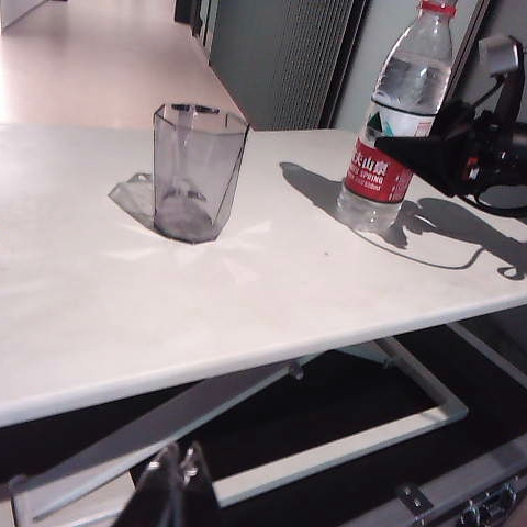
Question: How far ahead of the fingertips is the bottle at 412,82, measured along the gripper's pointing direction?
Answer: Looks like 0.415m.

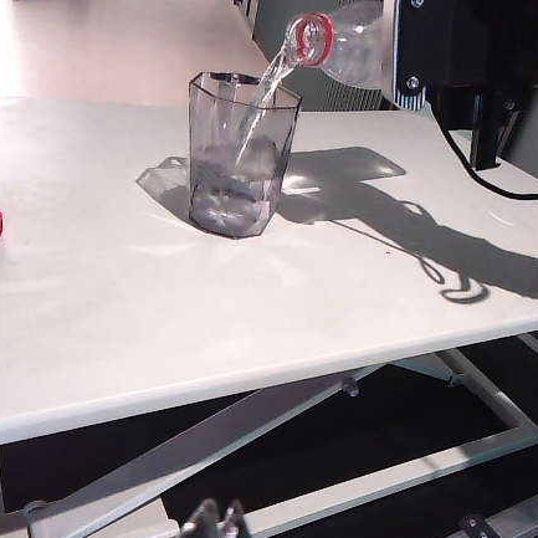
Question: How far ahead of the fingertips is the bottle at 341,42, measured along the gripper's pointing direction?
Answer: Looks like 0.365m.

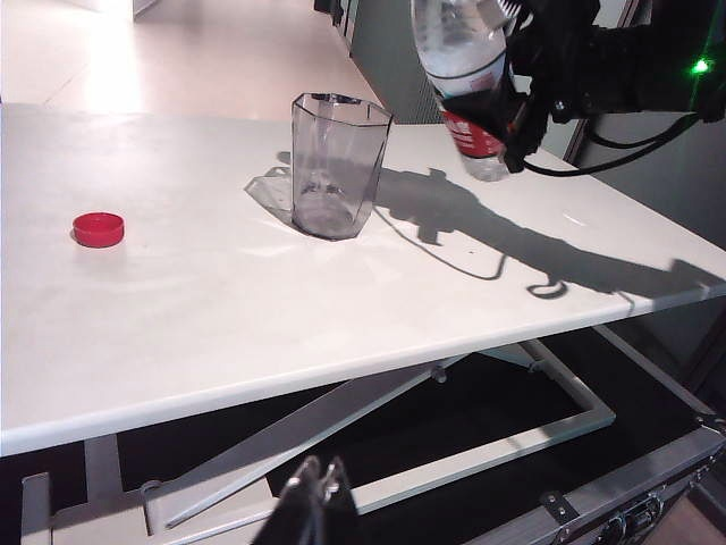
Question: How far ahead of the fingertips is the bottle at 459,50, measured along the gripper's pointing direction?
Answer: Looks like 0.341m.

